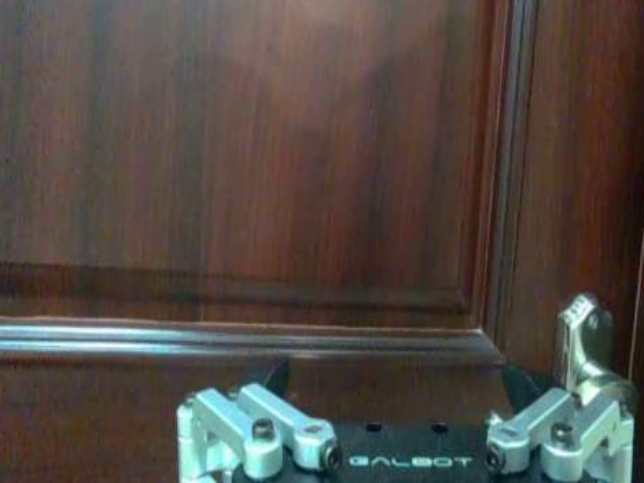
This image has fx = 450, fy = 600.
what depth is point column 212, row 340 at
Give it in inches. About 12.4 inches.
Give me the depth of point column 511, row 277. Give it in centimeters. About 33.3 centimeters.
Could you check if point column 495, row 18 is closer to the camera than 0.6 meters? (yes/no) Yes.
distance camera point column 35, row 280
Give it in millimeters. About 304 millimeters.
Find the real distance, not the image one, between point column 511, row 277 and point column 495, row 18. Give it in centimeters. About 14.9 centimeters.
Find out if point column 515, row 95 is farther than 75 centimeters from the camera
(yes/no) No.
